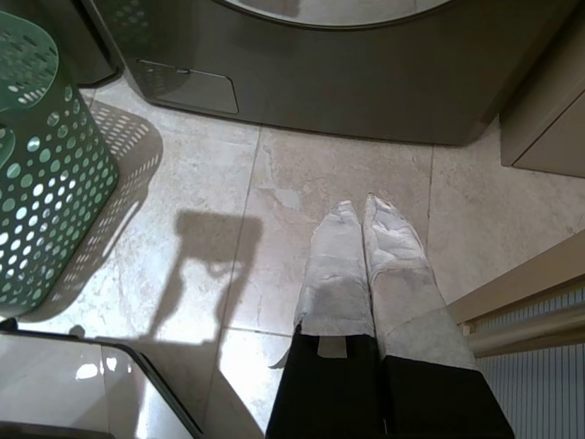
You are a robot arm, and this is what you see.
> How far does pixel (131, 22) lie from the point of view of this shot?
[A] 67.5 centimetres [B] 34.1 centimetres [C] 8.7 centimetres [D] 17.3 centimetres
A
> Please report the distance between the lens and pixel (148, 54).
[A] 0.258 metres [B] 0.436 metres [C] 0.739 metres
C
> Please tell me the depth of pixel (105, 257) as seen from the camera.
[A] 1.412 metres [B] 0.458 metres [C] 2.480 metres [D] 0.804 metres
D
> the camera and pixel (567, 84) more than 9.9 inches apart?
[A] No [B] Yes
B
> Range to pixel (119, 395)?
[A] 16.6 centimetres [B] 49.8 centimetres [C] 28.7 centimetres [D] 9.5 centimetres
B
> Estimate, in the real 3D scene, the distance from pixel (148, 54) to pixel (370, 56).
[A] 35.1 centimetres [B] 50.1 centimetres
A
